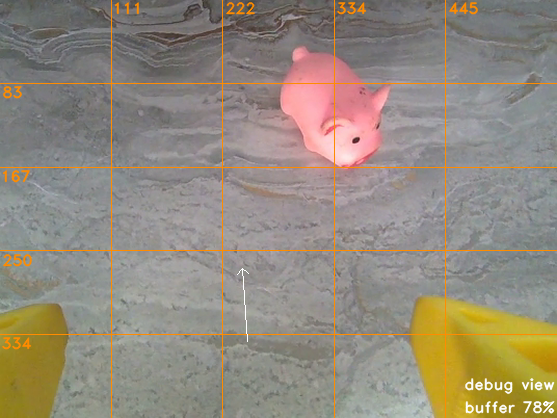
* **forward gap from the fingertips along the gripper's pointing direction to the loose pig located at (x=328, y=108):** 0.08 m
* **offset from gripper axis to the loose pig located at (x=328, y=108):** right 0.03 m / up 0.03 m
